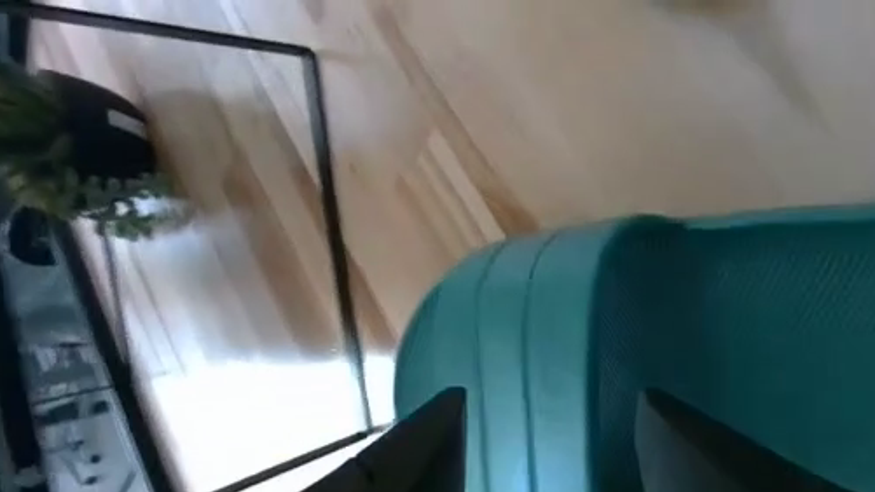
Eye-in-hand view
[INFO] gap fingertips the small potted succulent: 433mm
